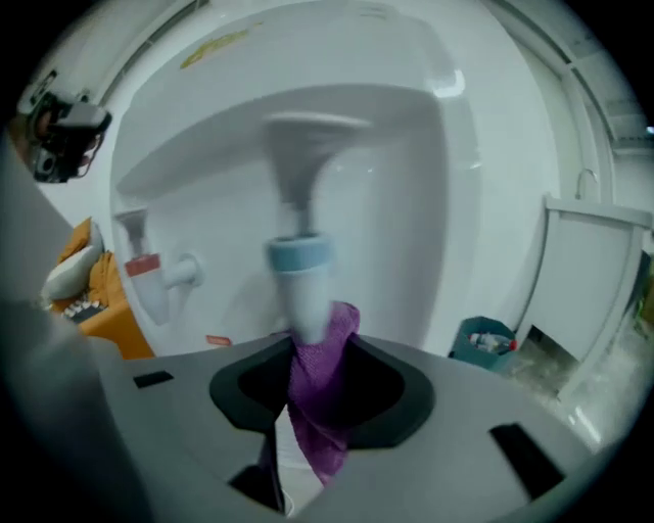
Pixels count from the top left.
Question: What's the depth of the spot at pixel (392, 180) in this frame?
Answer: I'd estimate 3.9 in.

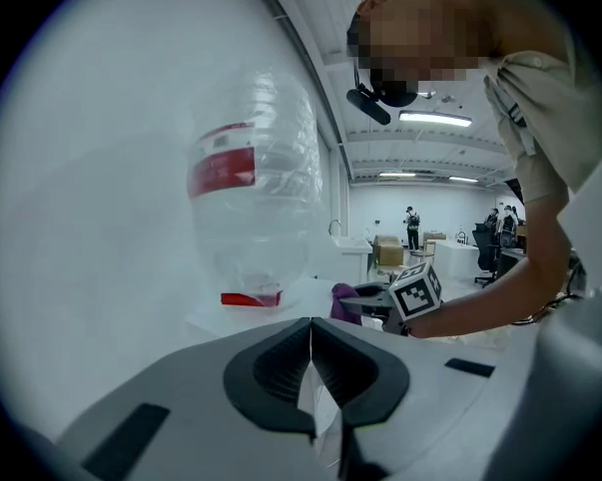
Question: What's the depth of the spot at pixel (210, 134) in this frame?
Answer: I'd estimate 7.5 in.

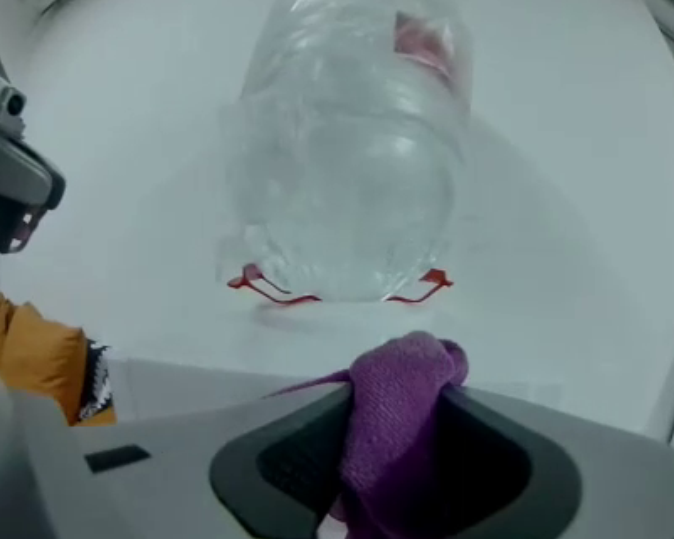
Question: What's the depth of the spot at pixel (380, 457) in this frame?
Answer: I'd estimate 3.5 in.

